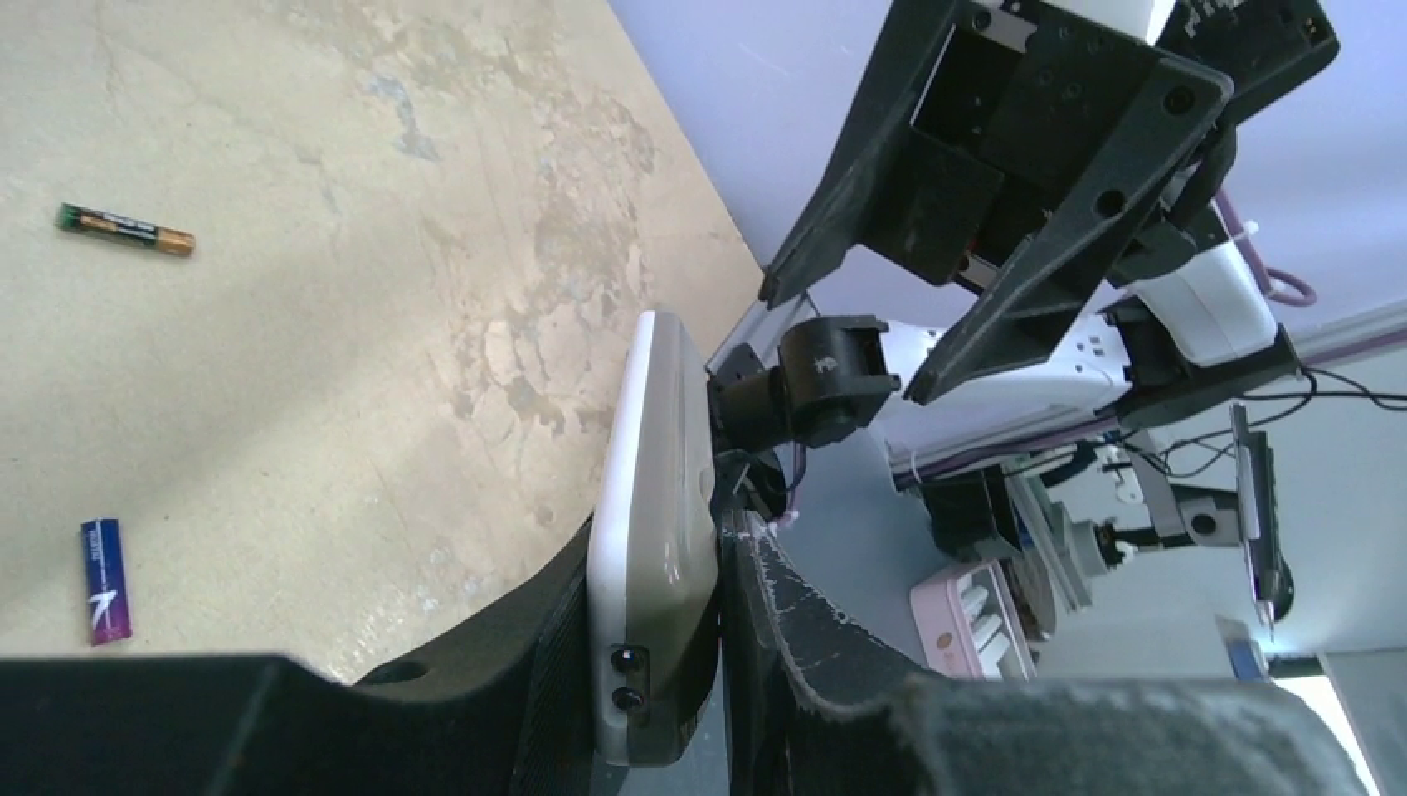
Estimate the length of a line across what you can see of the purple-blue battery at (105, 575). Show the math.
True size ≈ 4.3 cm
Endpoints: (100, 519), (112, 641)
Size in the image = √((112 - 100)² + (641 - 519)²) = 123 px
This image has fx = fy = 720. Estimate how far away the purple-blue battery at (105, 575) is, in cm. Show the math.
Distance from the camera = focal length · true size / size in the image = 720 · 4.3 / 123 = 25.2 cm
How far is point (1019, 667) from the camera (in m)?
0.899
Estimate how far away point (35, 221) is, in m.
0.269
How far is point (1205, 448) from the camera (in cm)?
81.1
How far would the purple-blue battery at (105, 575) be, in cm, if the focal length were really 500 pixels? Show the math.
Distance from the camera = focal length · true size / size in the image = 500 · 4.3 / 123 = 17.5 cm
